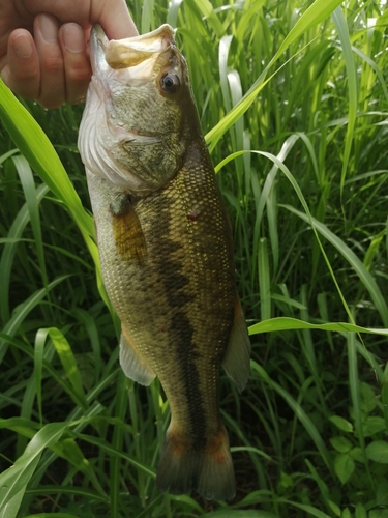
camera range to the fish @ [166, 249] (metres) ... 0.49
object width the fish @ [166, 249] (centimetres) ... 9
